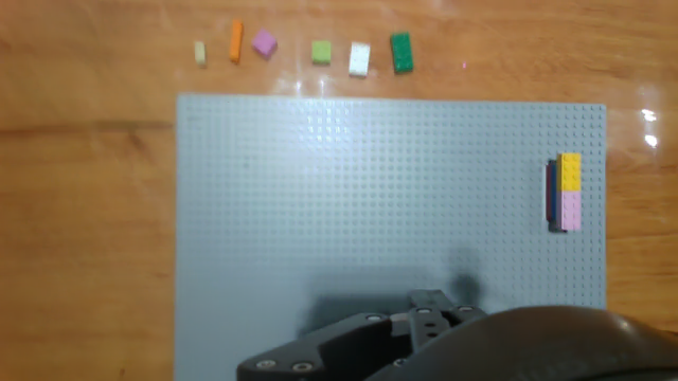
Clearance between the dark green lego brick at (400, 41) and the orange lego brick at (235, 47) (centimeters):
12.7
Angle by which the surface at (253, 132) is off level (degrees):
0
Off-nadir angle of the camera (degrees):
3
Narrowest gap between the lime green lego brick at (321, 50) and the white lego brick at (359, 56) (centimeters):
1.7
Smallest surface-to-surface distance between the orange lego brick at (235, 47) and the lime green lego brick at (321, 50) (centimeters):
6.0
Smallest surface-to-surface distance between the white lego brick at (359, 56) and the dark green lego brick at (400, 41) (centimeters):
1.9
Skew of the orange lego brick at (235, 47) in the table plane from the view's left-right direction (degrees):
82
